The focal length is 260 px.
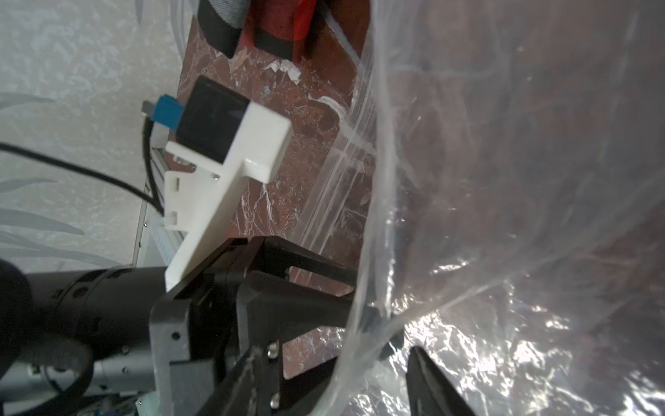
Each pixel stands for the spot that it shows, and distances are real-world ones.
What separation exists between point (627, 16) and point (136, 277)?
25.8 cm

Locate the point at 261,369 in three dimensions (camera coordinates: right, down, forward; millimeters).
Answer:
(-23, 48, 83)

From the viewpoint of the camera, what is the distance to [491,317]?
149 mm

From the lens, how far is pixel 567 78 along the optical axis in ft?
0.404

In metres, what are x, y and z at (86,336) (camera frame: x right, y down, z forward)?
(-0.114, 0.056, 0.120)

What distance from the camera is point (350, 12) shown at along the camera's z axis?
0.198 metres

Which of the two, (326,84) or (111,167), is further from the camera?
(111,167)

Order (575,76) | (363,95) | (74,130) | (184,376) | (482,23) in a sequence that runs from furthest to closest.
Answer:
(74,130) > (363,95) > (482,23) > (575,76) > (184,376)

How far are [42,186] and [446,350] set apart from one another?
59.5cm

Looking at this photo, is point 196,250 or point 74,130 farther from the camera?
point 74,130

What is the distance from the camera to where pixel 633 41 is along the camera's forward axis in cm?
10.9

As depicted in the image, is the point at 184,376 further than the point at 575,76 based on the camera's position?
No

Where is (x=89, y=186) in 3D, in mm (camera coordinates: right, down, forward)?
(-423, -34, 451)

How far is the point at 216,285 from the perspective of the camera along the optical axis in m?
0.122

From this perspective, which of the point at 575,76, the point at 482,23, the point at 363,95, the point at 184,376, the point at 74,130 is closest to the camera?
the point at 184,376

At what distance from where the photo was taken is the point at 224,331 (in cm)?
11.7

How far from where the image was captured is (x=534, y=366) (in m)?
0.138

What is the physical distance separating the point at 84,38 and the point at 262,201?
0.332 meters

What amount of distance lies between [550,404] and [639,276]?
0.249ft

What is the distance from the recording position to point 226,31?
7.96 inches

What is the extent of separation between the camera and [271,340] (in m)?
0.117

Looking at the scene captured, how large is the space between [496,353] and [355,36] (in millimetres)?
222

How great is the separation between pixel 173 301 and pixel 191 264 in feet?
0.072
